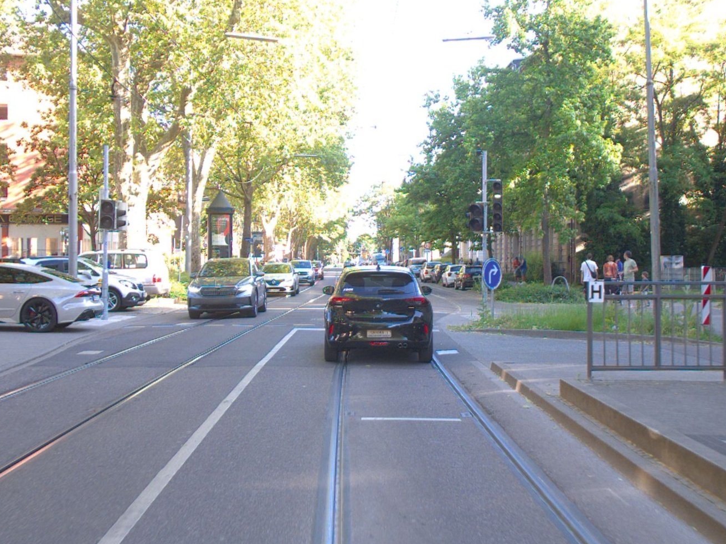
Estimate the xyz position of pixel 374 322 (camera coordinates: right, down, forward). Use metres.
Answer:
(0.16, 0.71, 13.10)

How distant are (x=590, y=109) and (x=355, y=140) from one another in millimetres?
39516

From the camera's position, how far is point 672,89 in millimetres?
44323

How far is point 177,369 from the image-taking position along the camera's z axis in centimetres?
1308

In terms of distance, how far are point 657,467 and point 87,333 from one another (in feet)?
51.7

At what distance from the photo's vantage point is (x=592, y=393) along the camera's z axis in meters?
8.29

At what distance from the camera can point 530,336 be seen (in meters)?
17.7

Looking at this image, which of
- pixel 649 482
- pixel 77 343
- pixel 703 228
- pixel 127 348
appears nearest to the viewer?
pixel 649 482

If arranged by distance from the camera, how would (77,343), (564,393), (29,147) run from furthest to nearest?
(29,147) → (77,343) → (564,393)

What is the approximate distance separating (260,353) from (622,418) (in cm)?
847

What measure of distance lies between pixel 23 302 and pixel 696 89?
122ft

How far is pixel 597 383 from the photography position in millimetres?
8841

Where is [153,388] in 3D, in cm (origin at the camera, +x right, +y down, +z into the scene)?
(-255, 135, 1093)

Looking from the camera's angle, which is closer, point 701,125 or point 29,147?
point 701,125

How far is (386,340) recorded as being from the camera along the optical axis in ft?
42.8

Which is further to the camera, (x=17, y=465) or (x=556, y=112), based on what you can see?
(x=556, y=112)

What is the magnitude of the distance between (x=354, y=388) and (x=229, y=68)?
21.8 metres

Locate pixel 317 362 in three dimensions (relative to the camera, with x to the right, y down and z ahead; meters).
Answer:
(-0.69, 1.31, 13.68)

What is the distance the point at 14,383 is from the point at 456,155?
37890 mm

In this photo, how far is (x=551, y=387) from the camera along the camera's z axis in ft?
32.3

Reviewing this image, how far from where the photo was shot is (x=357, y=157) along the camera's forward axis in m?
74.2

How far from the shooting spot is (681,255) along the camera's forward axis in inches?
1550

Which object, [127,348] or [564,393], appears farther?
[127,348]
